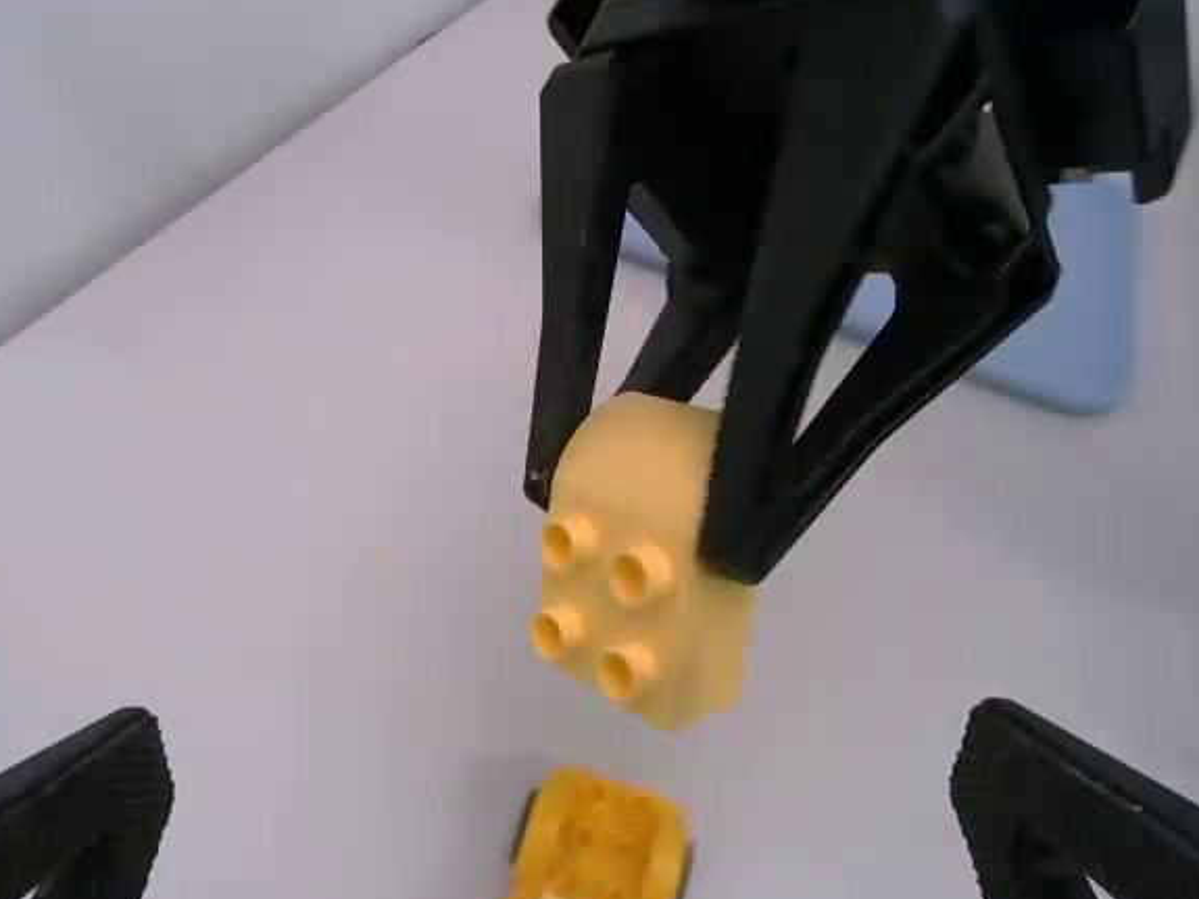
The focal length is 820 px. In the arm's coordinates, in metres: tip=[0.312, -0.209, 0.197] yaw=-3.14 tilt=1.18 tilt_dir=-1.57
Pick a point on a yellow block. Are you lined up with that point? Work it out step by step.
Yellow block: at (653, 549)
Going straight down, the gripper lands: below the image
Gap right in the image ≈ 0.012 m
Gap up in the image ≈ 0.030 m
Image right, in the arm's axes = (cos(yaw), sin(yaw)) = (cos(-3.14), sin(-3.14)) = (-1.000, -0.002)
Image up, in the arm's axes = (-sin(yaw), cos(yaw)) = (0.002, -1.000)
Move = gap right · image right + gap up · image up = 0.012 · (-1.000, -0.002) + 0.030 · (0.002, -1.000) = (-0.012, -0.030) m
Target = tip + move = (0.312, -0.209) + (-0.012, -0.030) = (0.300, -0.239) m
Distance to move = √((-0.012)² + (-0.030)²) = 0.032 m
Lined up (within 0.02 m)? 0.032 ≥ 0.02, so no
